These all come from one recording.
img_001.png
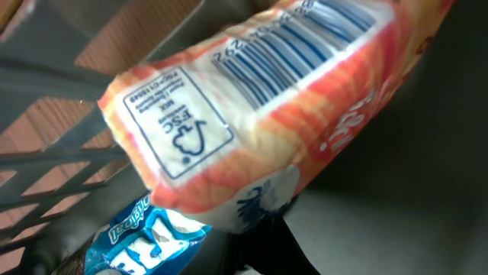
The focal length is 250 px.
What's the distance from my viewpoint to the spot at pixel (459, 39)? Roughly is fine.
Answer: Approx. 0.09 metres
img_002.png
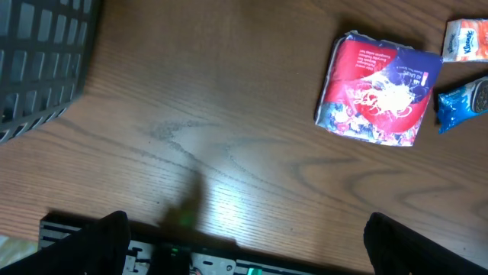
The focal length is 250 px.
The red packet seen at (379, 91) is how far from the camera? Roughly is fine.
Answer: Approx. 0.30 metres
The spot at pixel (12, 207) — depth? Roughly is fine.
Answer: Approx. 0.37 metres
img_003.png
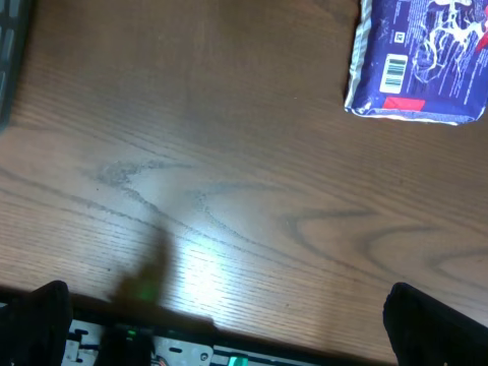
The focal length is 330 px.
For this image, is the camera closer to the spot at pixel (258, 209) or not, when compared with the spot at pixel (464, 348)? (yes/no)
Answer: No
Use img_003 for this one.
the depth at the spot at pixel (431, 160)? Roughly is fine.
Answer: Approx. 0.39 metres
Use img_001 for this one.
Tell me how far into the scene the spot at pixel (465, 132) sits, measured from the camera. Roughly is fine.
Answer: Approx. 0.09 metres
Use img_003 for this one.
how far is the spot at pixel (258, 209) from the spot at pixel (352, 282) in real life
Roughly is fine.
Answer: Approx. 0.16 metres
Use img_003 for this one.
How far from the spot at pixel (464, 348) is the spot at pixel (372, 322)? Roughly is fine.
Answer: Approx. 0.42 metres
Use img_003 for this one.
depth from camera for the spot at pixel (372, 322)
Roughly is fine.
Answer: Approx. 0.44 metres
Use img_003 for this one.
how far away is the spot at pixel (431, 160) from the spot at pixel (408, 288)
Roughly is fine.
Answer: Approx. 0.35 metres
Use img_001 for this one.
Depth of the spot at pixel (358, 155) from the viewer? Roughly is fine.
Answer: Approx. 0.10 metres
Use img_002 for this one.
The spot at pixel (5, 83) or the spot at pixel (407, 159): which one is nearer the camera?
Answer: The spot at pixel (5, 83)
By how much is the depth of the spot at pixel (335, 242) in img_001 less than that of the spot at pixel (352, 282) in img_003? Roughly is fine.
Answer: 0.32 metres
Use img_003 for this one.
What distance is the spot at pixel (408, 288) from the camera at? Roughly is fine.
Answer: Approx. 0.09 metres
